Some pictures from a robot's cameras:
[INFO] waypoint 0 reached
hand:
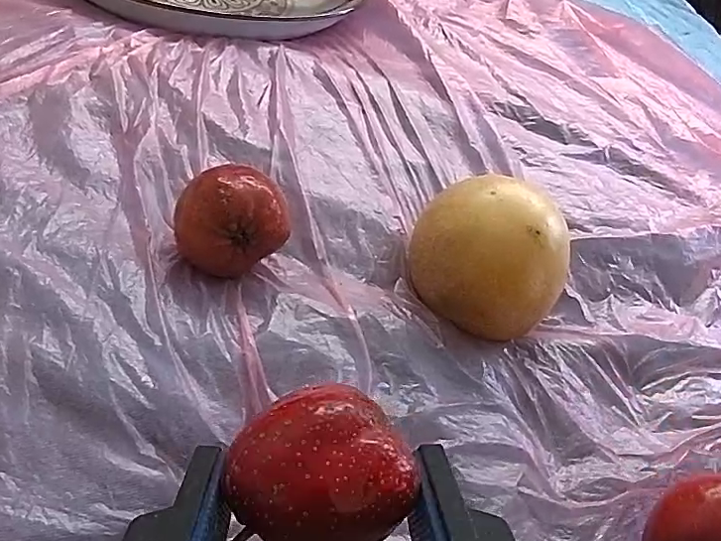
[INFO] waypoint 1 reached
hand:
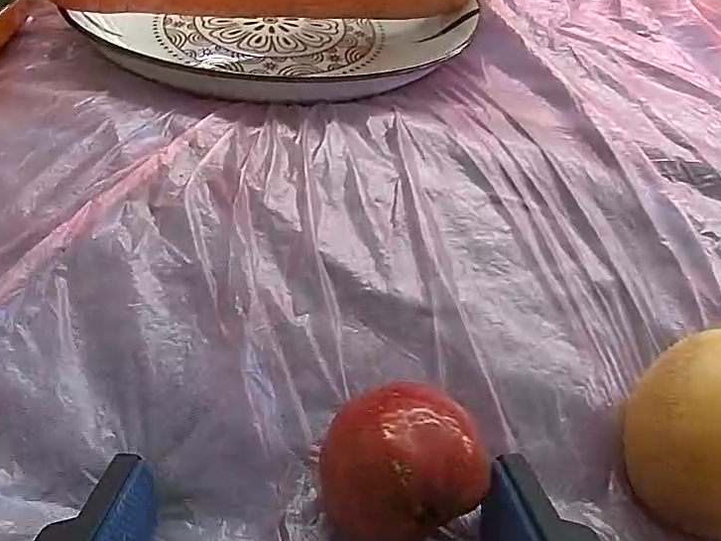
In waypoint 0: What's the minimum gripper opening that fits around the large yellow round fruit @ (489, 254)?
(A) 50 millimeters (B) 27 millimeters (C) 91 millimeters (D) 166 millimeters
A
